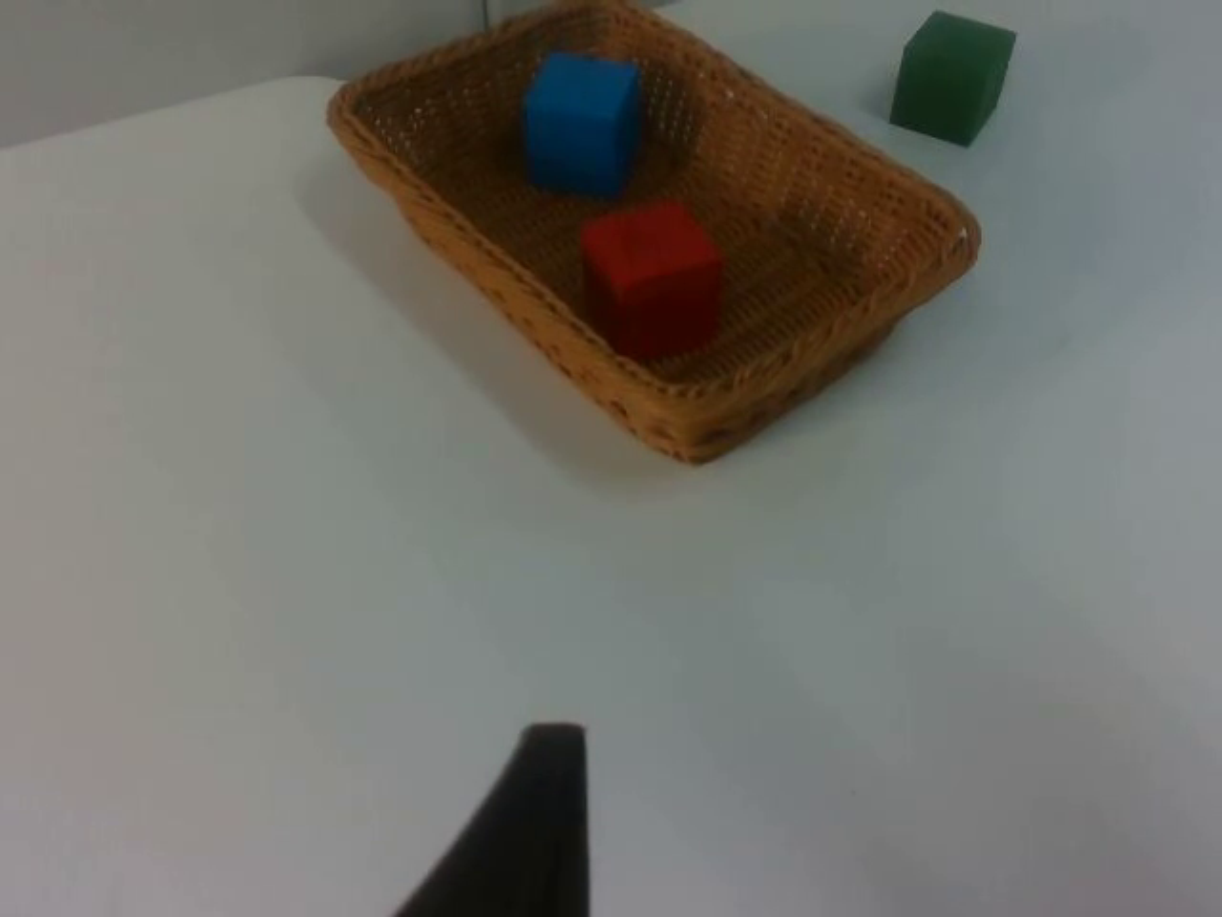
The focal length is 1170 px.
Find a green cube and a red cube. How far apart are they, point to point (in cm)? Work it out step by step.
Green cube: at (957, 58), depth ~ 64.8 cm
Red cube: at (652, 258), depth ~ 51.5 cm
Gap in the image plane ~ 21.7 cm
Depth gap = 64.8 - 51.5 = 13.3 cm
Straight-line distance = sqrt(gap in the image plane**2 + depth gap**2) = sqrt(21.7**2 + 13.3**2) = 25.5 cm
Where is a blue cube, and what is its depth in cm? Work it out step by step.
Position in the image: (583, 100)
Edge pixels: (571, 191), (590, 59)
Size in the image = sqrt((590 - 571)**2 + (191 - 59)**2) = 133 px
Physical size ~ 6.7 cm
Distance from the camera = focal length * physical size / size in the image = 1170 * 6.7 / 133 = 58.9 cm
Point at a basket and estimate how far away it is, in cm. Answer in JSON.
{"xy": [837, 239], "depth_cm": 58.0}
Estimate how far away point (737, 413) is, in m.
0.480
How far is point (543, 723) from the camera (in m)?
0.437
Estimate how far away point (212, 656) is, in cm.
45.3
